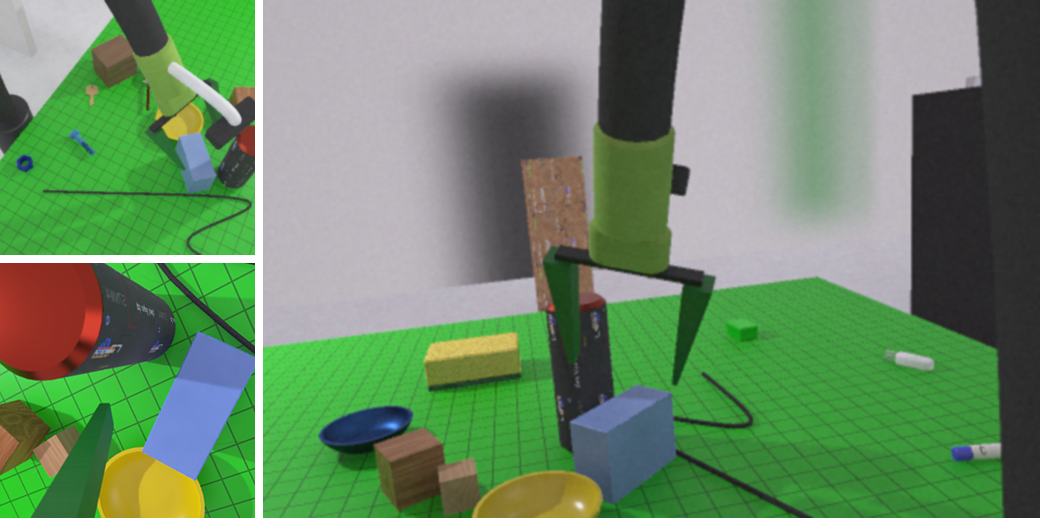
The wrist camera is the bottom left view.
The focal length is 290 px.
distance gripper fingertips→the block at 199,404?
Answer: 3.0 cm.
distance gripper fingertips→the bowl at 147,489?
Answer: 13.3 cm.
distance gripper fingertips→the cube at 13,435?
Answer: 16.1 cm.
